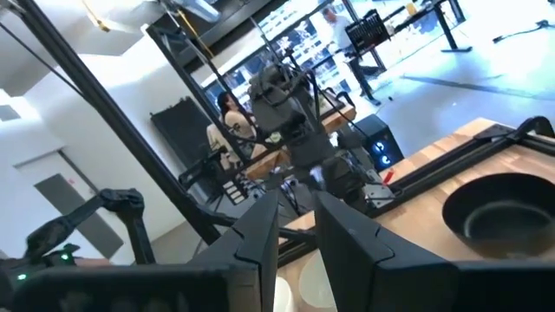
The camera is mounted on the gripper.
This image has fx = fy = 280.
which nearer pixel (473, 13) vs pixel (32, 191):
pixel (32, 191)
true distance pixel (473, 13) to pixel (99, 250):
6.26 metres
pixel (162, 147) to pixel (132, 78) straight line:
1.19 metres
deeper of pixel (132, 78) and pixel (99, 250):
pixel (132, 78)
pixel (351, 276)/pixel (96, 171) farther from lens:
pixel (96, 171)
